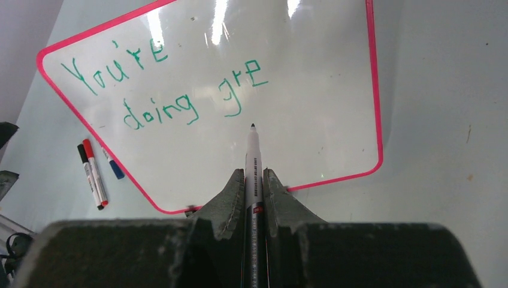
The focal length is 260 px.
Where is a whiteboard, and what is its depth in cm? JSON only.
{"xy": [194, 68], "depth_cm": 27.5}
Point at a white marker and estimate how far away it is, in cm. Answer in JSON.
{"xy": [254, 256], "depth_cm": 9.2}
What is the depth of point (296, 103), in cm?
29.7
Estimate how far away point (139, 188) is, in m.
0.39
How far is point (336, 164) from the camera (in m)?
0.35
